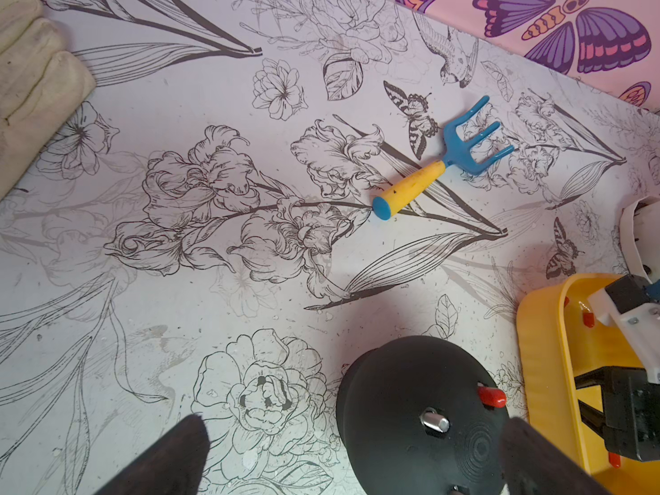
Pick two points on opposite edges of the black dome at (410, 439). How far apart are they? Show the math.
Physical span ≈ 10.4 cm
Edge pixels: (349, 462), (505, 406)
Span in pixels = √((505 - 349)² + (462 - 406)²) = 166 px
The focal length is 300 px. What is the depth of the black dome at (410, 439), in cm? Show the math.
Depth = focal length · physical span / span in pixels = 300 · 10.4 / 166 = 18.8 cm
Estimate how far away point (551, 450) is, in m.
0.077
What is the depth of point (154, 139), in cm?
25.4
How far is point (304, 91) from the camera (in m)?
0.317
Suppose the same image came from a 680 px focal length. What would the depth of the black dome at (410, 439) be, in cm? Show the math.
Depth = focal length · physical span / span in pixels = 680 · 10.4 / 166 = 42.6 cm
